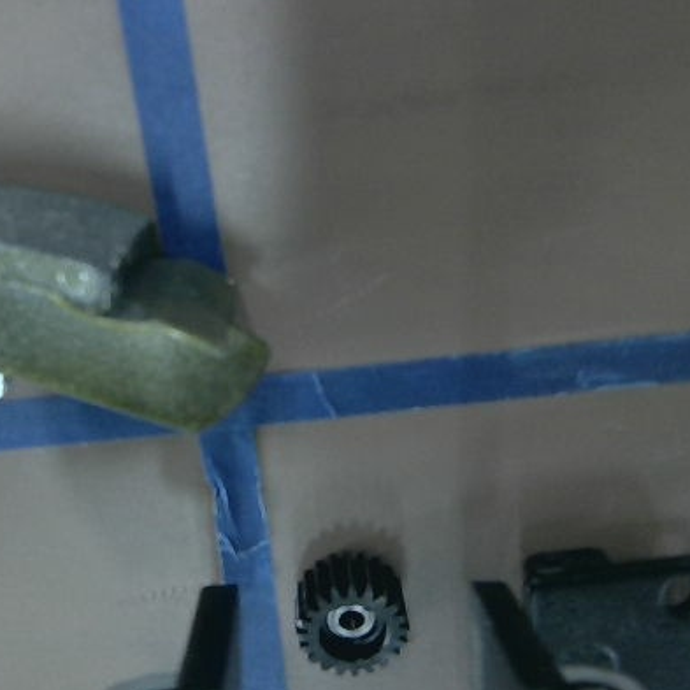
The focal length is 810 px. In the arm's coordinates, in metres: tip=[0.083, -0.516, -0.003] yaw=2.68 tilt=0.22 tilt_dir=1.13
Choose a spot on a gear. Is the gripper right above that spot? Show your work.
Gear: at (352, 620)
Spot straight below the gripper: (352, 630)
Error right in the image ≈ 0.000 m
Error up in the image ≈ 0.002 m
Image right, in the arm's axes = (cos(yaw), sin(yaw)) = (cos(2.68), sin(2.68)) = (-0.895, 0.445)
Image up, in the arm's axes = (-sin(yaw), cos(yaw)) = (-0.445, -0.895)
Move = error right × image right + error up × image up = 0.000 × (-0.895, 0.445) + 0.002 × (-0.445, -0.895) = (-0.001, -0.002) m
Target = tip + move = (0.083, -0.516) + (-0.001, -0.002) = (0.082, -0.518) m
Distance to move = √((-0.001)² + (-0.002)²) = 0.002 m
Lined up (within 0.02 m)? 0.002 < 0.02, so yes
